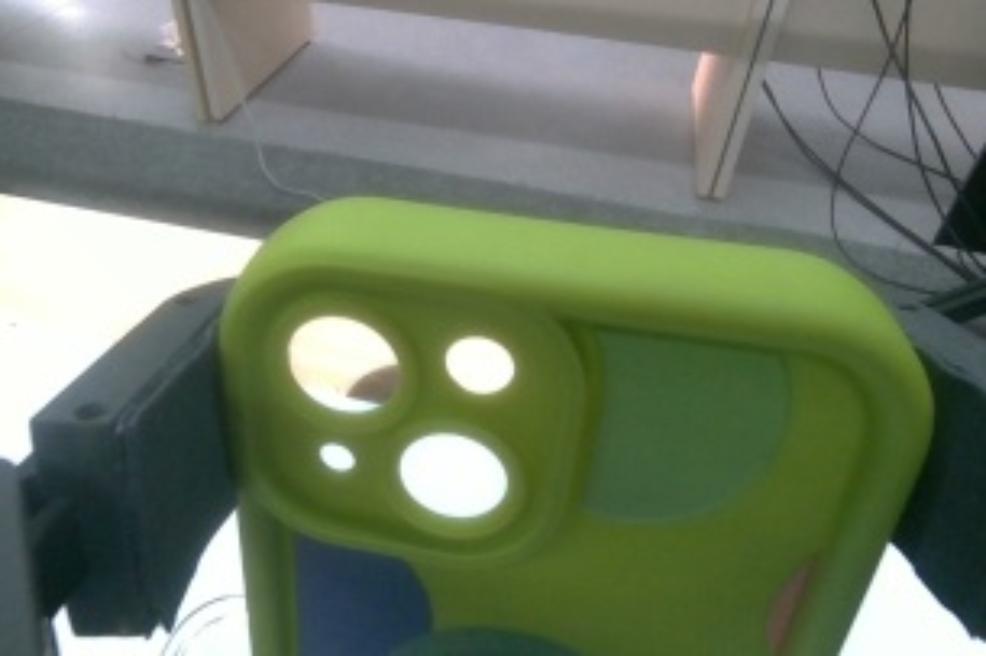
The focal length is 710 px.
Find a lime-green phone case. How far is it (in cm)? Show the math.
Location: (580, 424)
Edges: (231, 428), (929, 428)
Size in pixels = 929 - 231 = 698 px
Real size ≈ 7.7 cm
Distance from the camera = focal length · real size / size in pixels = 710 · 7.7 / 698 = 7.8 cm
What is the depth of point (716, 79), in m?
1.554
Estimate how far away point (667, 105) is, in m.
1.903
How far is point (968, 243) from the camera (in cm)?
114.5
